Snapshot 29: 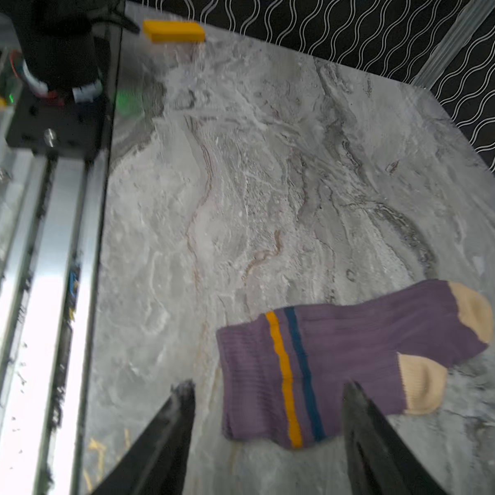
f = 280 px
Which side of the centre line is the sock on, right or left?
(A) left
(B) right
(B) right
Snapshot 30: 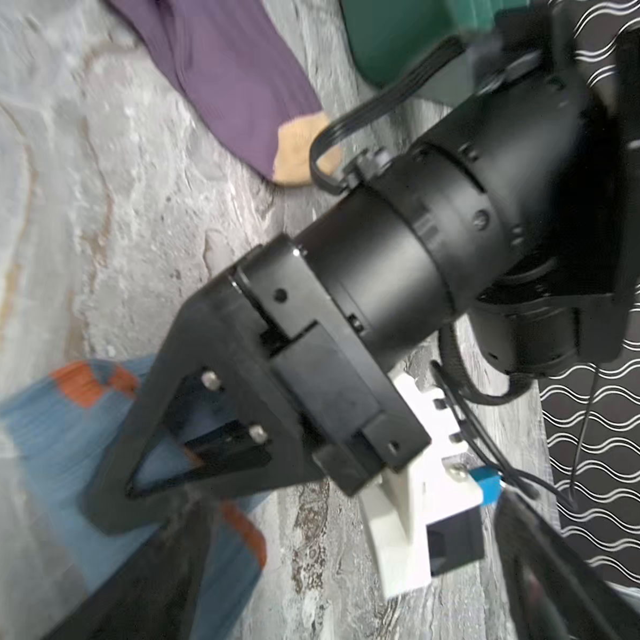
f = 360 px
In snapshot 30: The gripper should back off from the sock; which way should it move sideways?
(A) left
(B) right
(B) right
